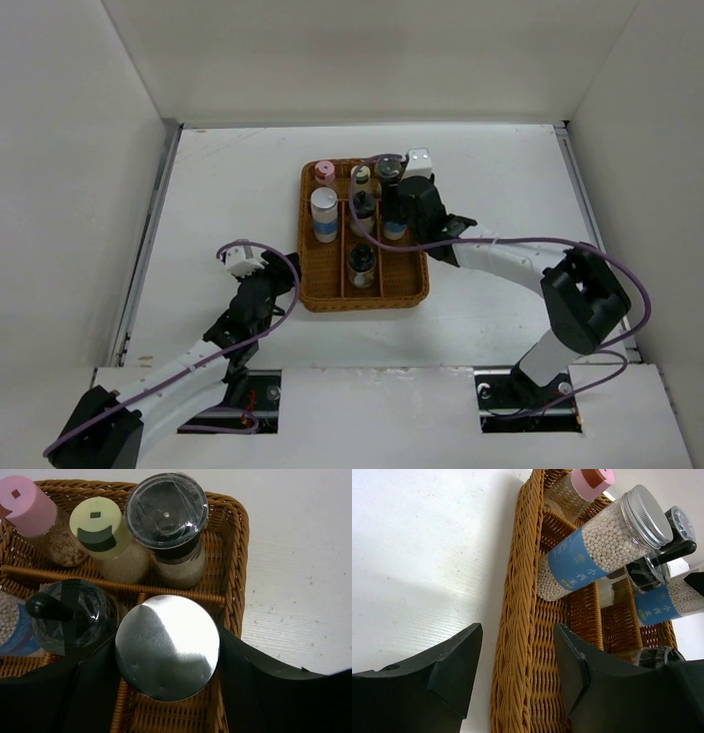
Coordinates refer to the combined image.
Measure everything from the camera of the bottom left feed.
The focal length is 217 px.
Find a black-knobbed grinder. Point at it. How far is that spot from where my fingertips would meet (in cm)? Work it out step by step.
Where the fingertips would meet: at (169, 631), depth ≈ 14.9 cm
Black-knobbed grinder: at (65, 615), depth ≈ 15.3 cm
Ahead = object depth − fingertip depth = 15.3 − 14.9 = 0.4 cm
Right of the fingertips ≈ -7.4 cm
Down from the fingertips ≈ -1.1 cm
Distance = √(ahead² + right² + down²) = √(0.4² + (-7.4)² + (-1.1)²) = 7.5 cm
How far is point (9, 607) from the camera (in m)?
0.182
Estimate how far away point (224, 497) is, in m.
0.248
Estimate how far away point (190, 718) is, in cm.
24.1
